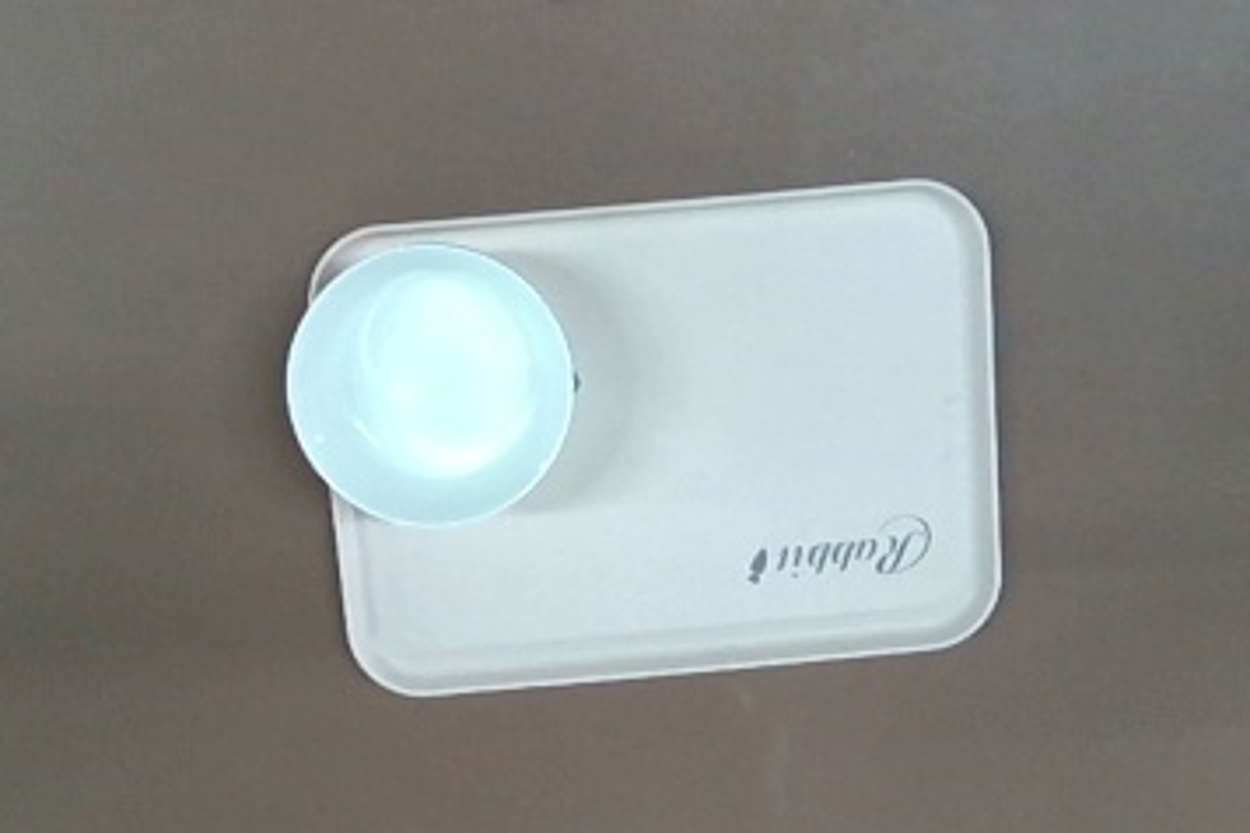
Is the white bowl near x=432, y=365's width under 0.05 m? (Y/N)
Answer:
N
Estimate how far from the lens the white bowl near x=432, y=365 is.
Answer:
0.599 m or so.
